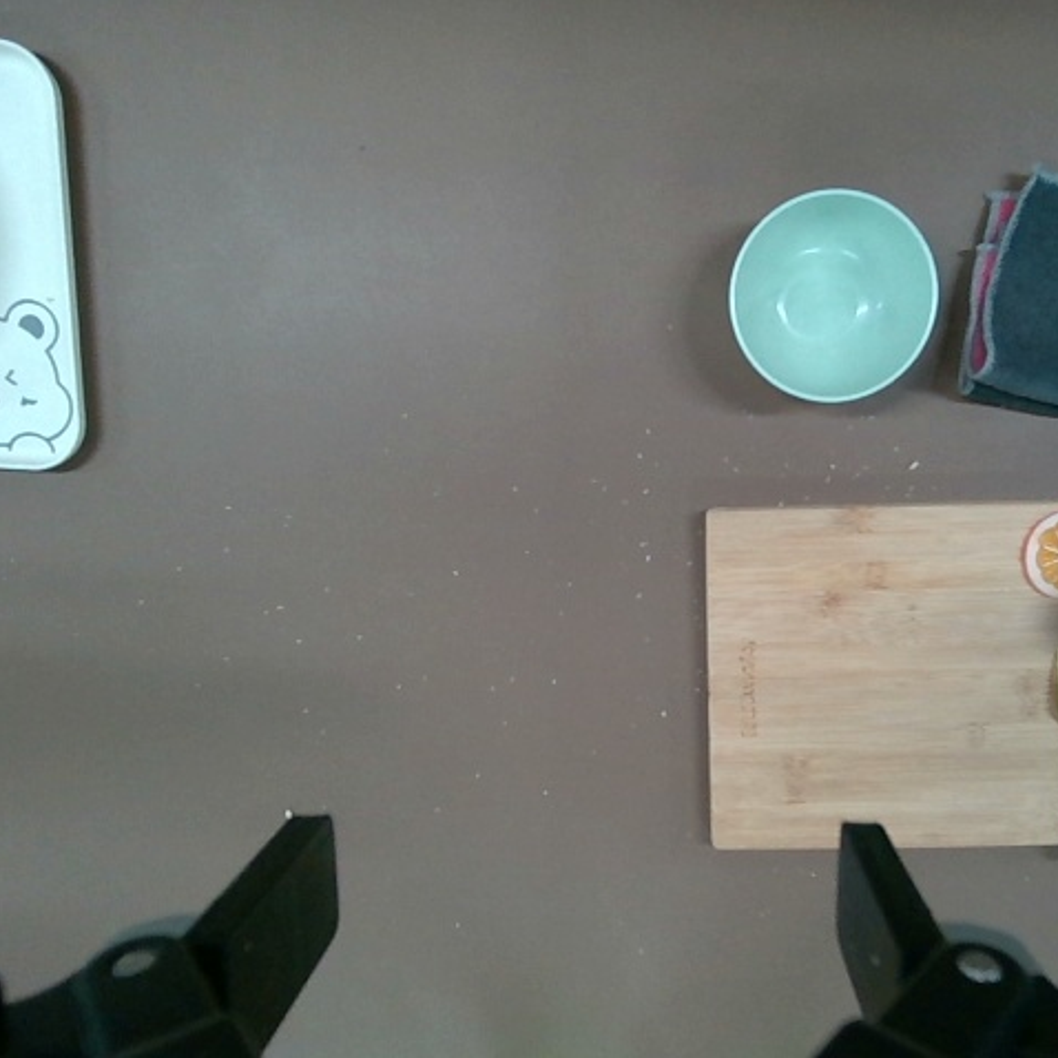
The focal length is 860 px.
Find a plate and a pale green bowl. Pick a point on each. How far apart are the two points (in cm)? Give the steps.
Plate: pixel (9, 339), depth ≈ 56.3 cm
Pale green bowl: pixel (835, 271), depth ≈ 52.2 cm
Difference in the image plane ≈ 53.9 cm
Depth difference = 56.3 - 52.2 = 4.1 cm
Straight-line distance = √(difference in the image plane² + depth difference²) = √(53.9² + 4.1²) = 54.1 cm
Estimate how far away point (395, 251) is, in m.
0.549
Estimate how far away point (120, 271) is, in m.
0.557
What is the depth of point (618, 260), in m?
0.545
